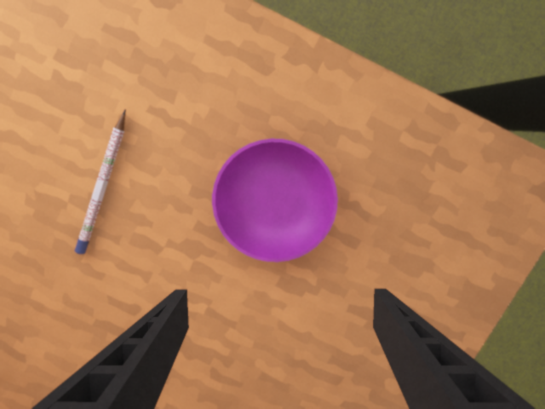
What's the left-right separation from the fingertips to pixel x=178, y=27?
Close to 9.2 cm to the left.
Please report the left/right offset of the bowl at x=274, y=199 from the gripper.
For the bowl at x=274, y=199: 0.5 cm to the left.
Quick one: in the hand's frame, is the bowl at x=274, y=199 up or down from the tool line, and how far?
Just 0.2 cm up.
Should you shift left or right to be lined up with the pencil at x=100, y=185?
The answer is left.
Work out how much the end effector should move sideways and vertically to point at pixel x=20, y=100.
I'd say 24.4 cm to the left and 9.5 cm up.
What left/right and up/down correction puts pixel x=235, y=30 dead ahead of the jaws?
Slide 4.0 cm to the left and 15.7 cm up.
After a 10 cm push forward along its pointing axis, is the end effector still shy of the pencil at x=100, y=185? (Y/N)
Y
